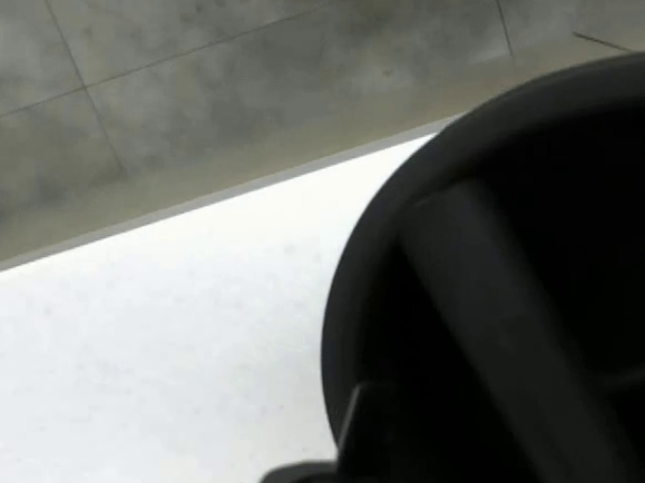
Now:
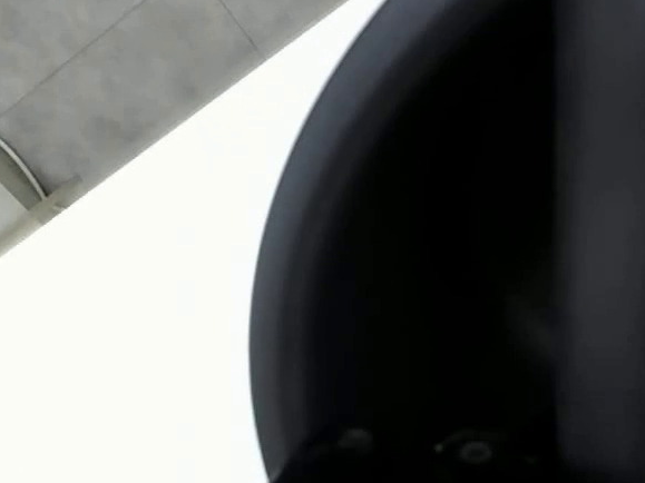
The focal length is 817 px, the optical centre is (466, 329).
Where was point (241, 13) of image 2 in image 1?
[118, 142]
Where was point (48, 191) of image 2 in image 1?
out of view
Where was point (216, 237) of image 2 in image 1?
out of view
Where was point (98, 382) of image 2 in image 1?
out of view
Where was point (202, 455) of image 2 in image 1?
out of view
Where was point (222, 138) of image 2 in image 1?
out of view
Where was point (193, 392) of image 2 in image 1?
out of view
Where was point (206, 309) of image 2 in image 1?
out of view
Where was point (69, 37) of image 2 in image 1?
out of view
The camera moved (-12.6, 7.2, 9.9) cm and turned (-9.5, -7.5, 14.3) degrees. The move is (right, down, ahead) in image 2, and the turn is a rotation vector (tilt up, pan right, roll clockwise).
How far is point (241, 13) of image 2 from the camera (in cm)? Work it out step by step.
Same point in image 1: (118, 142)
Lens distortion: small
Corrected for the turn = (118, 142) rotated by (9.5, 7.5, -14.3) degrees = (174, 87)
Disparity in y = 87 − 13 = 74 px
Pixels from centre = 87 − 329 = -242 px
Depth = (focal length × move down − pixels from centre × move ahead) / disparity = (817 × 7.2 − (-242) × 9.9) / 74 = (5882.4 − (-2395.8)) / 74 = 8278.2 / 74 = 111.9 cm
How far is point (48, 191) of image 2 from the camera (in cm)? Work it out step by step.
Same point in image 1: out of view, so can't triangulate
Depth by eye ≈ 127.4 cm
